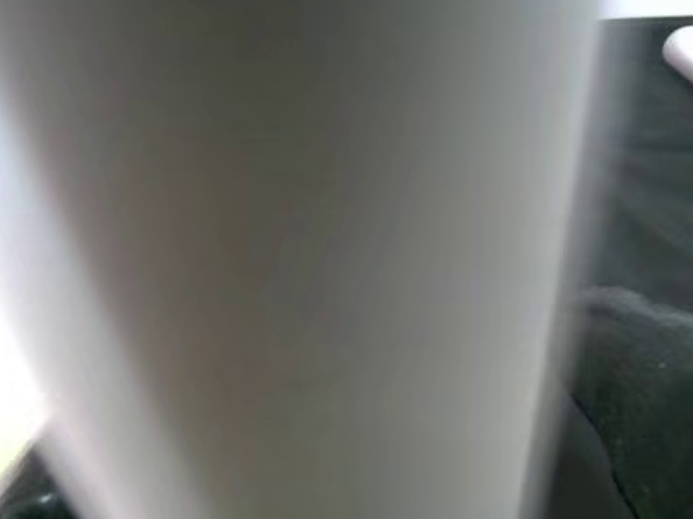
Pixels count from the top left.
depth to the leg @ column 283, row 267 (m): 0.048
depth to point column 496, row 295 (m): 0.061
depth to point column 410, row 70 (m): 0.045
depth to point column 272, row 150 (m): 0.044
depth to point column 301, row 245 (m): 0.048
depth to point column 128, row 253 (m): 0.049
